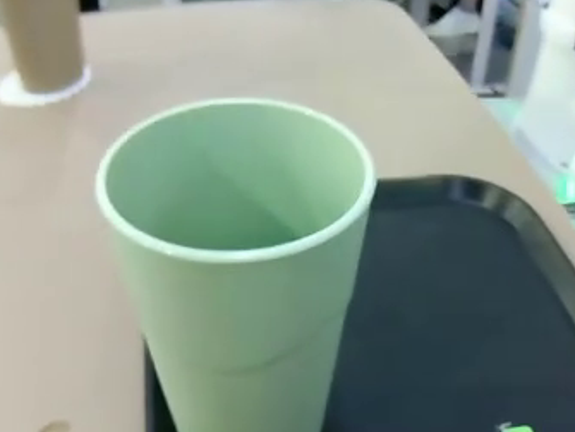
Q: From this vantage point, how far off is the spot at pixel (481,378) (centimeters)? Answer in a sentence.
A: The estimated depth of the spot at pixel (481,378) from the camera is 31.9 cm.
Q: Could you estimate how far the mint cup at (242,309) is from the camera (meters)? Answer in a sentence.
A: The mint cup at (242,309) lies at roughly 0.172 m from the camera.
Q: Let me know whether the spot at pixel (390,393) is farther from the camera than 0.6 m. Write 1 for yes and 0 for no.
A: 0
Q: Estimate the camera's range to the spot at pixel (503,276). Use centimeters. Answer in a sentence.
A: The spot at pixel (503,276) lies at roughly 37.8 cm from the camera.
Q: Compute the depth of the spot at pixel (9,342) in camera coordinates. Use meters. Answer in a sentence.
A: Looking through the camera, the spot at pixel (9,342) is about 0.335 m away.
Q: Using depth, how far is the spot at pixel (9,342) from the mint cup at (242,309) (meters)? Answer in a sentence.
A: Taking depth into account, the spot at pixel (9,342) and the mint cup at (242,309) are 0.226 m apart.
